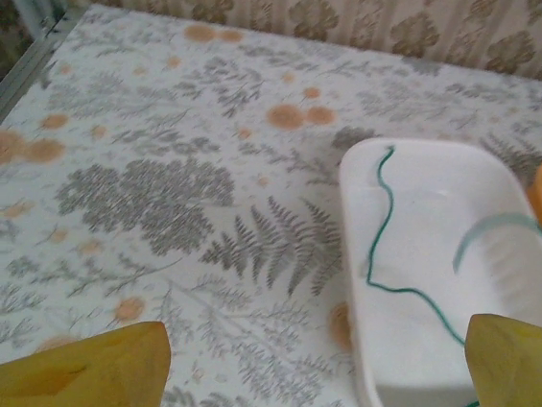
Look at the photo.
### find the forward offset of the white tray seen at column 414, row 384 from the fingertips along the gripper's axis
0.124 meters

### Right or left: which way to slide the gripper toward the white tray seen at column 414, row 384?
right

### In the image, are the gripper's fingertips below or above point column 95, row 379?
above

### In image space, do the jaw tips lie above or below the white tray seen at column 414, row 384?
above

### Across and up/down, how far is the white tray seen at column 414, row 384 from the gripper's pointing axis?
right 0.077 meters / down 0.177 meters

